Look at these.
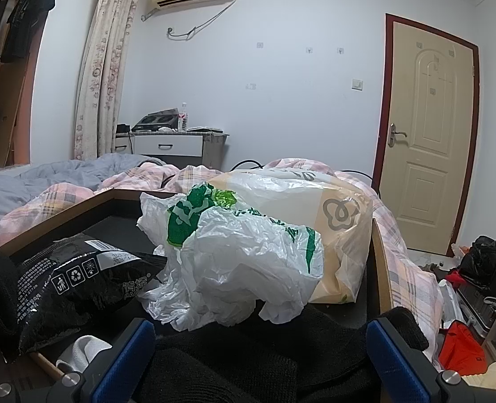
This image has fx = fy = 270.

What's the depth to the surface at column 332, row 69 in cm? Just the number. 188
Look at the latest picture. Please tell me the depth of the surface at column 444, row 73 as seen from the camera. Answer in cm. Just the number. 164
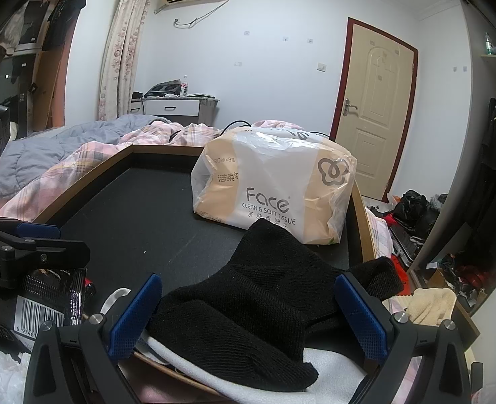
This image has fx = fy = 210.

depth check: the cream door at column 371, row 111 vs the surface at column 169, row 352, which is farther cream door at column 371, row 111
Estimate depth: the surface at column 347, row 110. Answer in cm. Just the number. 173
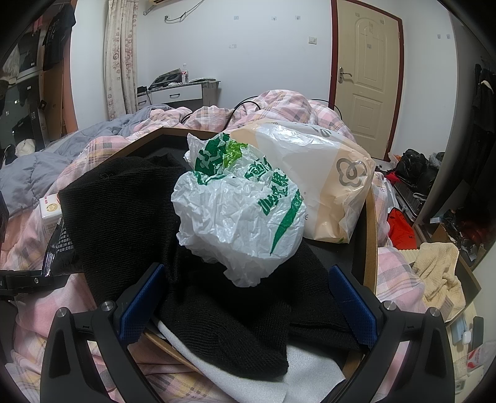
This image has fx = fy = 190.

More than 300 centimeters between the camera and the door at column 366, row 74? No.
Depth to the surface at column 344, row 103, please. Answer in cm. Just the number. 160
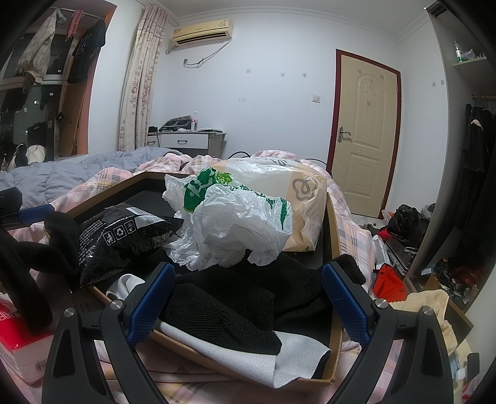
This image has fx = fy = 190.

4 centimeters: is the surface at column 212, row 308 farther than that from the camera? Yes.
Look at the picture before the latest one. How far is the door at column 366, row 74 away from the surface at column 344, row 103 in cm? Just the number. 45
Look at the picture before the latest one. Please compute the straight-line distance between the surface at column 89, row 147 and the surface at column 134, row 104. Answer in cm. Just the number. 175
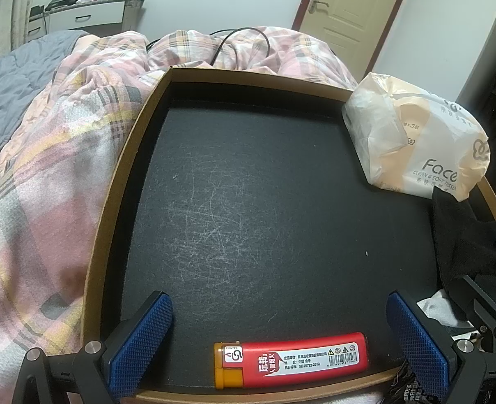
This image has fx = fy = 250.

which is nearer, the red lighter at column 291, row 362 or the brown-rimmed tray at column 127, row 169 red lighter
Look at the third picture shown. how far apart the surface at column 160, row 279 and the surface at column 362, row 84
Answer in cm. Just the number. 227
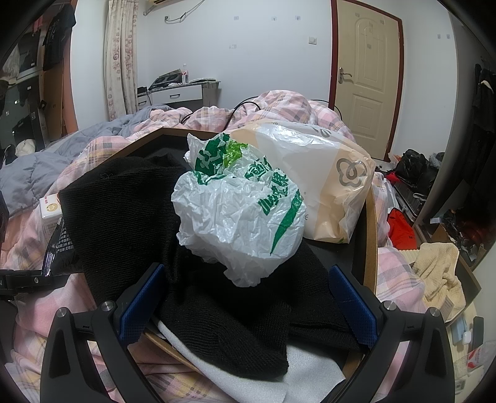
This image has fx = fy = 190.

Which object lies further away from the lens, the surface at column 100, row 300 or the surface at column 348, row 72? surface at column 348, row 72
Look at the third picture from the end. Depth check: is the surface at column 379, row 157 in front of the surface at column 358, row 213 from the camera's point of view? Yes.
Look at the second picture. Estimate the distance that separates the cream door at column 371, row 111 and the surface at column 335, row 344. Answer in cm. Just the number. 225
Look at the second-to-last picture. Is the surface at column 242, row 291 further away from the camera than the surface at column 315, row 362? Yes.
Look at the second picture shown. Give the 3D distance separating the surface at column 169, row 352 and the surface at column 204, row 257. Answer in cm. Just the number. 8
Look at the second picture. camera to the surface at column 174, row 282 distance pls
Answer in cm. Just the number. 13
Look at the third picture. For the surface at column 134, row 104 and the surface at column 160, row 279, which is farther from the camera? surface at column 134, row 104
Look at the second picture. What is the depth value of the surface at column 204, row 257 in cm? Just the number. 15
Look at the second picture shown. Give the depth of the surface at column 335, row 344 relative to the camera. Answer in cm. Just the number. 8
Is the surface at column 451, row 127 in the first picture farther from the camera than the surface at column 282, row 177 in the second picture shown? Yes.
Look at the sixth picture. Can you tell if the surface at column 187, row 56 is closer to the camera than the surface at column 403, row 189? No.
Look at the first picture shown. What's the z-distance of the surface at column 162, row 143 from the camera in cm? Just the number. 185
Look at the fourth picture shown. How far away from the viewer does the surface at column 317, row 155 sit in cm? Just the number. 193
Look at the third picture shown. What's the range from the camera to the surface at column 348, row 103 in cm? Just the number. 159
